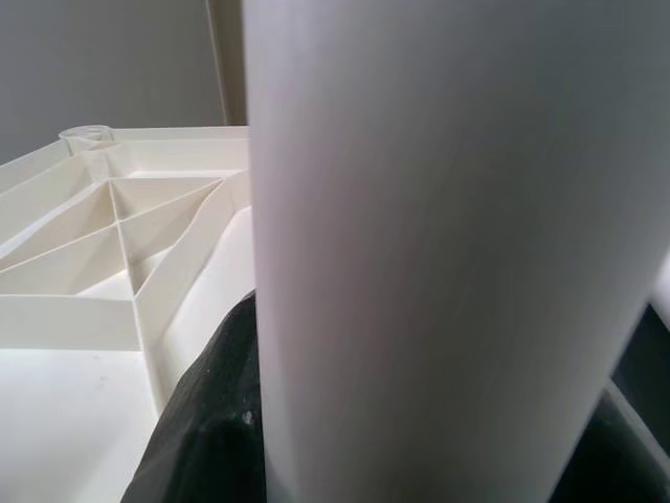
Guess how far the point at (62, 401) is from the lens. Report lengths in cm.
~16.2 cm

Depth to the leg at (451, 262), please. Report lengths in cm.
~4.8 cm

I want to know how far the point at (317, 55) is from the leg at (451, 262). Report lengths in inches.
~1.1 in

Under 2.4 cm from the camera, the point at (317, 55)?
Nope

